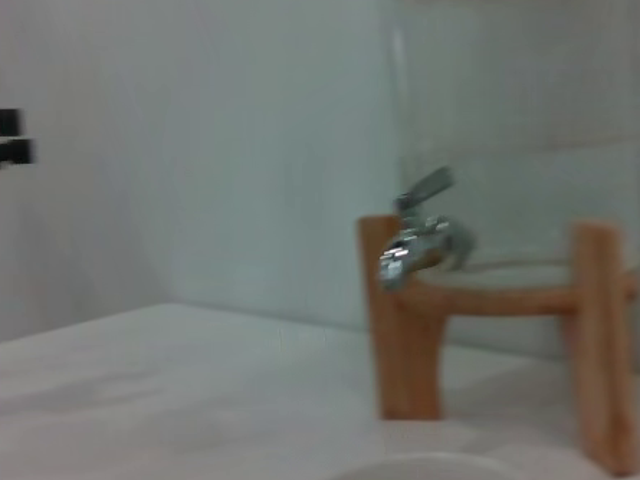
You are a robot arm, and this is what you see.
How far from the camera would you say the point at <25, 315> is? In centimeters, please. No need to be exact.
About 142 cm
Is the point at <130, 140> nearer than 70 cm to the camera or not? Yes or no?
No
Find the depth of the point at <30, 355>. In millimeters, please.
About 899 mm
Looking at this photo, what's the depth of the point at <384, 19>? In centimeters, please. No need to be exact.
About 53 cm
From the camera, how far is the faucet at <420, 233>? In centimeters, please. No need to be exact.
About 50 cm
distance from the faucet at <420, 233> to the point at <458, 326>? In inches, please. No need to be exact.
About 12 in
